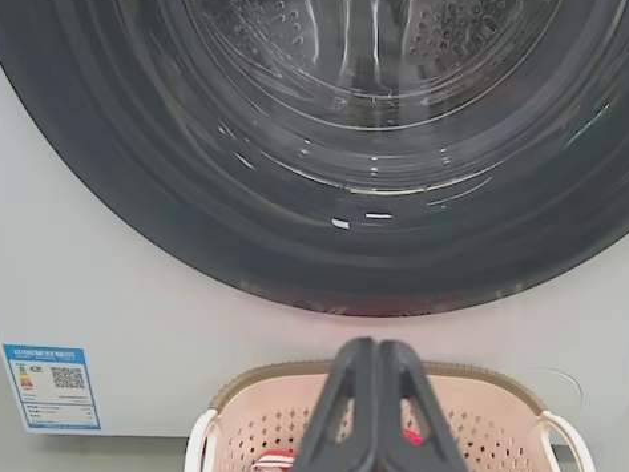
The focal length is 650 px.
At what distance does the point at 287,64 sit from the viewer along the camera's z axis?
453 mm

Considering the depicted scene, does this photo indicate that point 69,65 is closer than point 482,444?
Yes

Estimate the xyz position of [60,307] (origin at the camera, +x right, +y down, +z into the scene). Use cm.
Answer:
(-19.2, 5.6, 51.7)

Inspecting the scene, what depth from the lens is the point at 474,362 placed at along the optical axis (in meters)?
0.55

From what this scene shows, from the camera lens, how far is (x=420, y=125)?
46.7cm

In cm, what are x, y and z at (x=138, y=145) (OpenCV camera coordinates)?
(-10.8, -5.6, 42.1)

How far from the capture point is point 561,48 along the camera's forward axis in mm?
428

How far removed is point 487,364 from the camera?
1.804 ft

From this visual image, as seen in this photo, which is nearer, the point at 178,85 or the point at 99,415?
the point at 178,85

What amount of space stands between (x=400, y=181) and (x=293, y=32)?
0.12 meters

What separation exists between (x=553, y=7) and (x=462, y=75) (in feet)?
0.24

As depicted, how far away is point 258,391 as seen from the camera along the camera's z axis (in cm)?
52.1

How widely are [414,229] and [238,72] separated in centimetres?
15.7

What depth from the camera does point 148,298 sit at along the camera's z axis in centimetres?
51.2

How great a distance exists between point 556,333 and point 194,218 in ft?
1.01

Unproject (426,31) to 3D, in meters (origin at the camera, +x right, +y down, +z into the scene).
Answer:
(0.076, -0.138, 0.442)

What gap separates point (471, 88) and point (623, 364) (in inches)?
11.25

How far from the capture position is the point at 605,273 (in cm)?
49.6

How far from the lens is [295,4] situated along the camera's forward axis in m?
0.44

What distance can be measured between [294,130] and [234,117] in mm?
43

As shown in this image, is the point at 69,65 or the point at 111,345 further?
the point at 111,345
